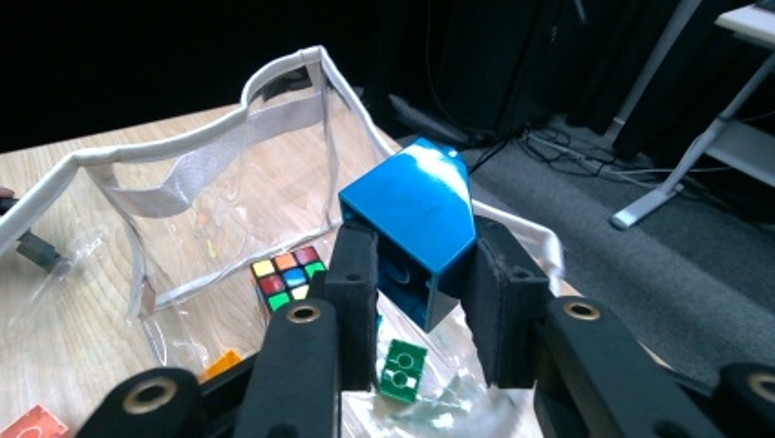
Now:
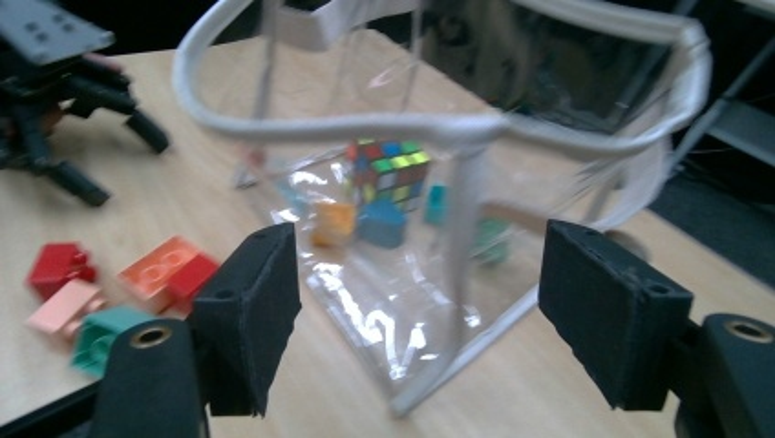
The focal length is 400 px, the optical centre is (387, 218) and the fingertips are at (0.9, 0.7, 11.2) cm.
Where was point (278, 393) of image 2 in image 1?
out of view
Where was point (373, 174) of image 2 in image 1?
[269, 311]
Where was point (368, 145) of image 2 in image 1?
[265, 276]
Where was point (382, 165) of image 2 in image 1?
[278, 301]
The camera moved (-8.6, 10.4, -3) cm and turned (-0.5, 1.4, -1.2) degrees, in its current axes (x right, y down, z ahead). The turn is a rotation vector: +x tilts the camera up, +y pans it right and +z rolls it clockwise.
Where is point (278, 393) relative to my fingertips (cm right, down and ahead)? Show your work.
In image 1: out of view, so can't triangulate
Estimated depth ≈ 24.6 cm
Right of the camera = (x - centre x) * depth / focal length = (278 - 387) * 24.6 / 400 = -6.7 cm
Down from the camera = (y - centre y) * depth / focal length = (393 - 218) * 24.6 / 400 = 10.8 cm
From the fingertips = (right, down, depth) - fingertips = (-6.7, 10.8, 24.6) - (0.9, 0.7, 11.2) = (-7.6, 10.1, 13.4) cm
Would the fingertips close on that exact spot? no
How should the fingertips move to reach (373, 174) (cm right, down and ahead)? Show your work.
In image 1: (269, 311)
Lens distortion: small
Corrected for the turn = (269, 311) rotated by (0.5, -1.4, 1.2) degrees = (257, 305)
Shift in y = 305 - 174 = 131 px
Pixels from centre = 305 - 218 = 87 px
Depth = (focal length * move down - pixels from centre * move ahead) / shift = (400 * 10.4 - 87 * (-3)) / 131 = (4160 - (-261)) / 131 = 4421 / 131 = 33.7 cm
Right of the camera = (x - centre x) * depth / focal length = (373 - 387) * 33.7 / 400 = -1.2 cm
Down from the camera = (y - centre y) * depth / focal length = (174 - 218) * 33.7 / 400 = -3.7 cm
From the fingertips = (right, down, depth) - fingertips = (-1.2, -3.7, 33.7) - (0.9, 0.7, 11.2) = (-2.1, -4.4, 22.5) cm
Would the fingertips close on that exact spot? no
